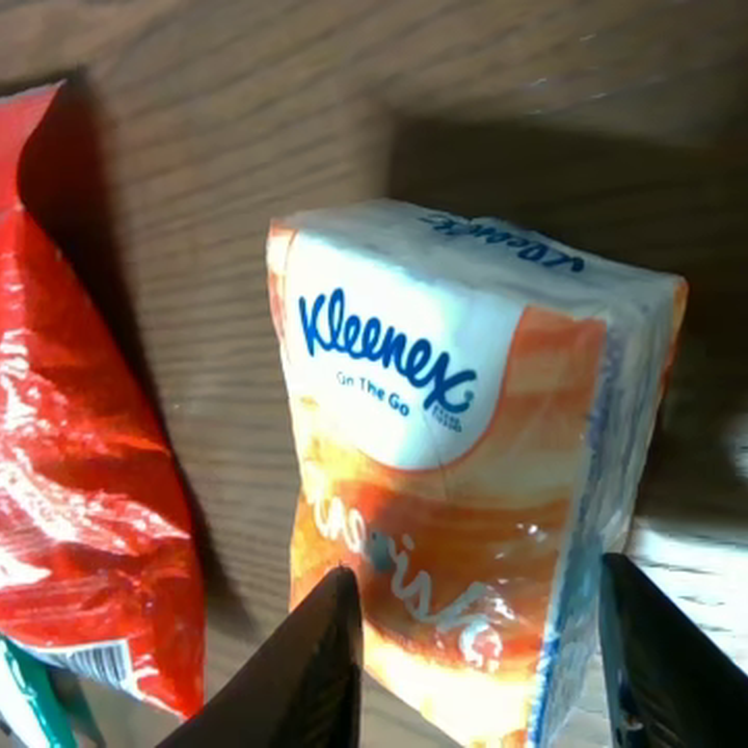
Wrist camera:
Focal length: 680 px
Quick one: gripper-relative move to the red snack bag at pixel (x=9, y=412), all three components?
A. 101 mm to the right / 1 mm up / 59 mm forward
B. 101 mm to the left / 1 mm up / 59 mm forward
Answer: B.
